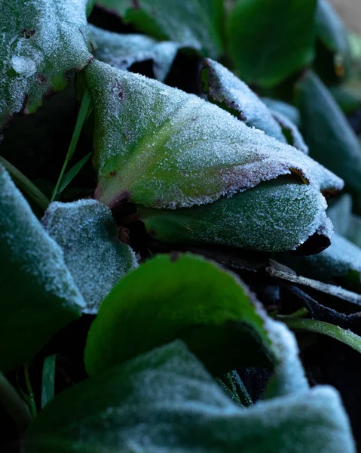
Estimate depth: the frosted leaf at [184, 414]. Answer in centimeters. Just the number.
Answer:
24.9
